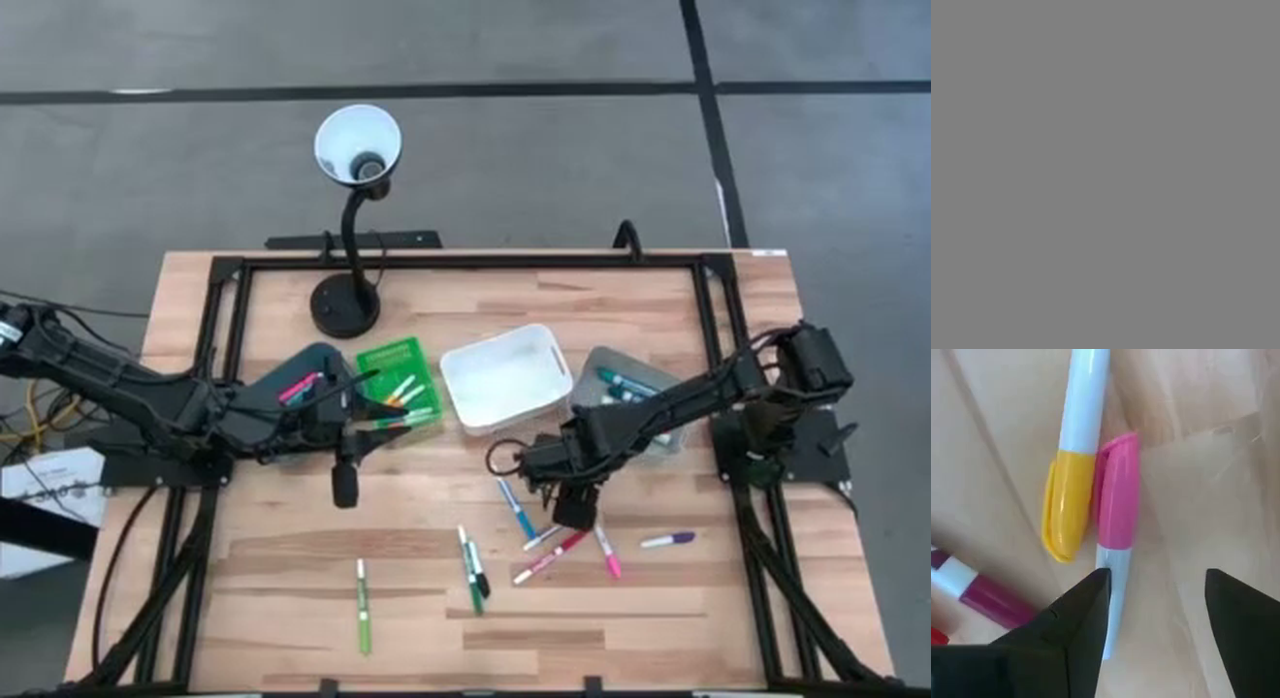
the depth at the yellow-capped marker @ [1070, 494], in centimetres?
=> The camera is separated from the yellow-capped marker @ [1070, 494] by 10.1 centimeters.
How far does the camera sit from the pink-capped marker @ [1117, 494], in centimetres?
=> The range from the camera to the pink-capped marker @ [1117, 494] is 10.3 centimeters.
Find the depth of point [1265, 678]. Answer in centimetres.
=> Along the camera's viewing axis, point [1265, 678] is 6.5 centimeters out.
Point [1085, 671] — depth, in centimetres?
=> The camera depth at point [1085, 671] is 7.4 centimeters.
